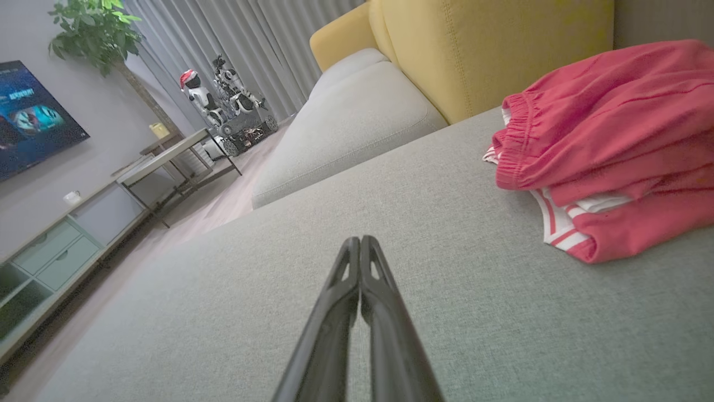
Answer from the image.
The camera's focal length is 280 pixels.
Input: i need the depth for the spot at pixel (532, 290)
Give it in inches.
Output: 7.2 in
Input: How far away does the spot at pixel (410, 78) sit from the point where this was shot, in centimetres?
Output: 105.9 cm
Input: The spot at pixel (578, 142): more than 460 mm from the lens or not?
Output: No
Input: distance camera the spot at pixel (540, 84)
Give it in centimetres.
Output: 25.0 cm
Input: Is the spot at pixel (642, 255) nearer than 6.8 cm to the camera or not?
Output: No
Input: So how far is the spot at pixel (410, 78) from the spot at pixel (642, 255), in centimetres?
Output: 106.5 cm
